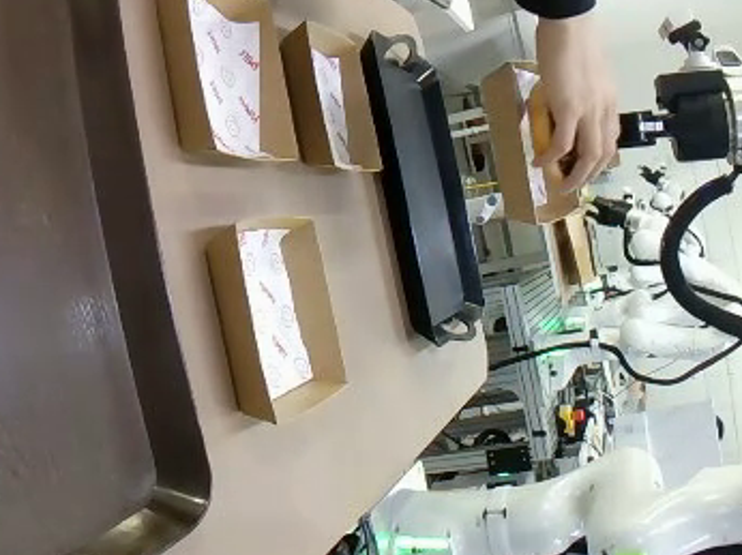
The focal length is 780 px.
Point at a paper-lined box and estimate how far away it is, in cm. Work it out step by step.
Pixel: (273, 296)
Endpoints: (256, 218), (297, 415)
Span in the image = sqrt((297 - 256)^2 + (415 - 218)^2) = 201 px
Actual span ≈ 15.5 cm
Depth = focal length * actual span / span in the image = 780 * 15.5 / 201 = 60.1 cm
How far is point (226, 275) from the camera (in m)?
0.531
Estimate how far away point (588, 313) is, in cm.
295.9
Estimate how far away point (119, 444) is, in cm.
40.8
